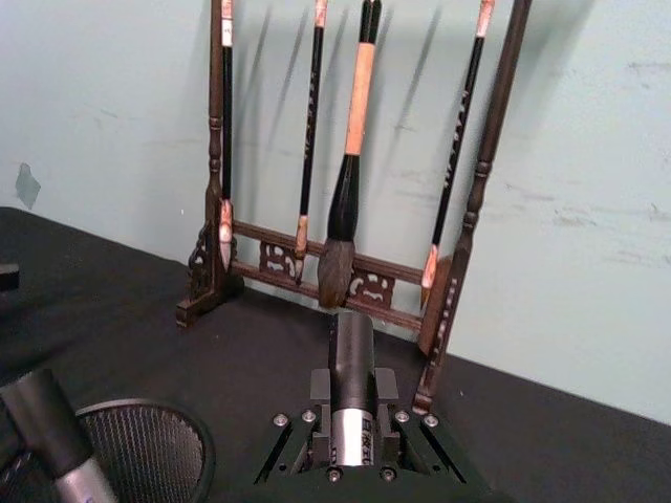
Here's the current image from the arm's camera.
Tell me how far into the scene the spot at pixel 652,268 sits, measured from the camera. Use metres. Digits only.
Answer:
0.329
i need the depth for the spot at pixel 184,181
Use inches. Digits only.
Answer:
20.4
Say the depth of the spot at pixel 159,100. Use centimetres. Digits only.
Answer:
49.5
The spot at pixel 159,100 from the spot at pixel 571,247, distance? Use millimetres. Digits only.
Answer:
473
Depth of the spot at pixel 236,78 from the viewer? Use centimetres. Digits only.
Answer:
43.7
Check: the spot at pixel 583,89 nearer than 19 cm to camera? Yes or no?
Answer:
no
